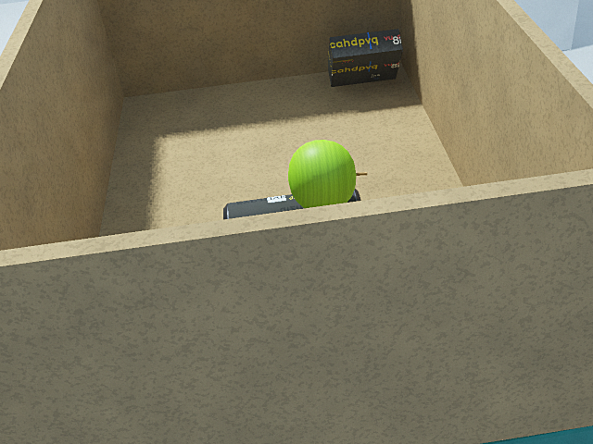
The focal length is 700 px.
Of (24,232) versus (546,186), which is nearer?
(546,186)

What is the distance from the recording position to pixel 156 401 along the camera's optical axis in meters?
0.42

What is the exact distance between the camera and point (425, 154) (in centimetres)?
77.3

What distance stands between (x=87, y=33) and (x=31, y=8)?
0.552ft

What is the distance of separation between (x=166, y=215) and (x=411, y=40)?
37.9cm

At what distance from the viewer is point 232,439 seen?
1.499 ft

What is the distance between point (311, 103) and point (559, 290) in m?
0.54

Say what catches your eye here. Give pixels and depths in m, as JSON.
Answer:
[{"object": "box", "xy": [364, 57], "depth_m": 0.852}]

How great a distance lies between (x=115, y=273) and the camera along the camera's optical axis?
359 mm

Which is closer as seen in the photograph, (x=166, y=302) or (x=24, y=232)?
(x=166, y=302)

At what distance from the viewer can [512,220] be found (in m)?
0.37

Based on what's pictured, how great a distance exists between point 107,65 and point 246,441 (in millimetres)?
561

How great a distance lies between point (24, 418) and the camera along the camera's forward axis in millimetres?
421

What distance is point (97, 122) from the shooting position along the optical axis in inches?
30.52

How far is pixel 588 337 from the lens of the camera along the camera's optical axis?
43.2 cm

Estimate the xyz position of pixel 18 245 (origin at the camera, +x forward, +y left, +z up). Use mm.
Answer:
(495, 193, -16)

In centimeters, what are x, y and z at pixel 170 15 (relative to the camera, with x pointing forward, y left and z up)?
(87.9, 15.6, 25.7)

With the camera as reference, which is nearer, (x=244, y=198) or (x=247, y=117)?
(x=244, y=198)
